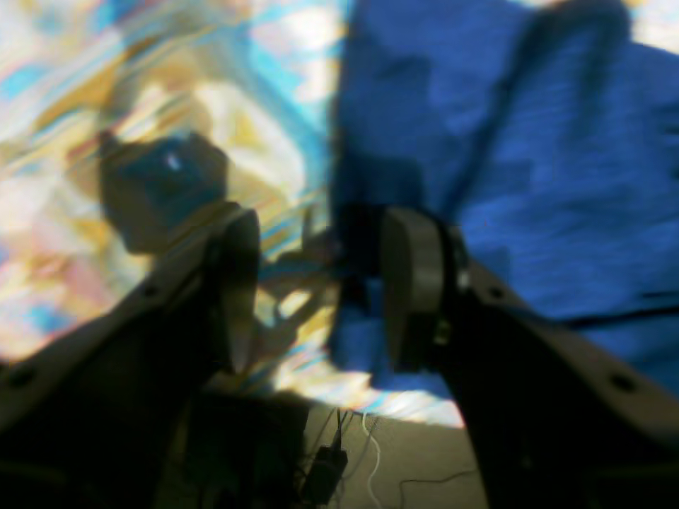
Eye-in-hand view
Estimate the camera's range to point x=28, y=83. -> about 5 inches
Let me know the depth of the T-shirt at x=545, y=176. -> about 6 inches
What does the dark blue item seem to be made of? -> Fabric
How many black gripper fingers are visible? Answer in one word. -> Two
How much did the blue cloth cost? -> Can't tell from the photo
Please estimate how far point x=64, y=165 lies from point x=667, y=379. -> about 11 inches
